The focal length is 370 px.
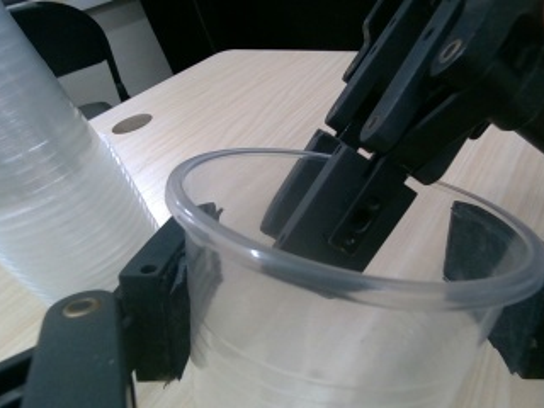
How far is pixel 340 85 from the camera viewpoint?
1.345 ft

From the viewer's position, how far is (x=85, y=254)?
0.583 ft

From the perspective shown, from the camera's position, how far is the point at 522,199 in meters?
0.218

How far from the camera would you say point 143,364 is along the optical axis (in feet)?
0.240

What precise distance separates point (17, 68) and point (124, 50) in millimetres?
1576

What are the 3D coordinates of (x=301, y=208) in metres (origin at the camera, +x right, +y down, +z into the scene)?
(0.008, 0.001, 0.096)

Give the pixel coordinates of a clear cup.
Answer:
[362, 313]

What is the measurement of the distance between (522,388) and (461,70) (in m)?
0.138

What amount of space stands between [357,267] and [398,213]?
0.059 ft

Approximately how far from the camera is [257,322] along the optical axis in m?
0.059

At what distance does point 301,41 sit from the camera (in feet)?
3.952

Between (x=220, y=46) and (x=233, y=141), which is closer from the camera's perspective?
(x=233, y=141)

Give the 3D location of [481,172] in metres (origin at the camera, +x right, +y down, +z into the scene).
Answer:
(0.146, -0.022, 0.245)

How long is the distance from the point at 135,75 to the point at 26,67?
62.48 inches

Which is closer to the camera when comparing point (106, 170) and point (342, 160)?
point (342, 160)

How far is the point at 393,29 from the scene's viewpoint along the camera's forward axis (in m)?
0.116

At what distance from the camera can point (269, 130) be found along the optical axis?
0.366 metres

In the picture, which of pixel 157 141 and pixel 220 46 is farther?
pixel 220 46
